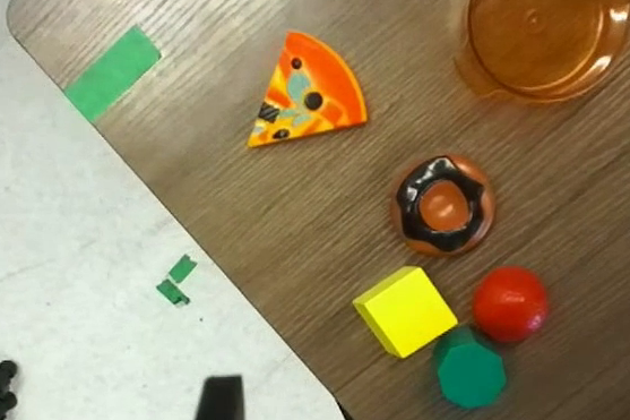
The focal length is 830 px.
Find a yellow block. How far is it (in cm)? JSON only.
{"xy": [402, 309], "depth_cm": 48.1}
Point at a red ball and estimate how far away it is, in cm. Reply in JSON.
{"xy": [508, 306], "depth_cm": 47.0}
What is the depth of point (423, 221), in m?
0.469
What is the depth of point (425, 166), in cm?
46.4
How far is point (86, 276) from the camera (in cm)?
124.1
